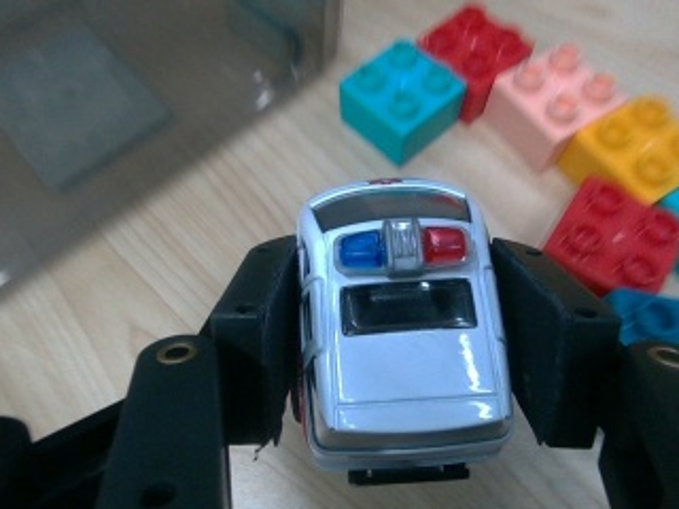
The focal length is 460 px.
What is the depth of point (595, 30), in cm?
19.3
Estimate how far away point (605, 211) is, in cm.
13.2
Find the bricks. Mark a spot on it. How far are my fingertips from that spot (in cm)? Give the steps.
Where the fingertips would meet: pixel (383, 280), depth ≈ 11.2 cm
Bricks: pixel (599, 136), depth ≈ 14.4 cm
Forward = object depth − fingertip depth = 14.4 − 11.2 = 3.2 cm
Right of the fingertips ≈ 7.0 cm
Down from the fingertips ≈ -4.3 cm
Straight-line distance = √(forward² + right² + down²) = √(3.2² + 7.0² + (-4.3)²) = 8.8 cm
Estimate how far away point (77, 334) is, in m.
0.142
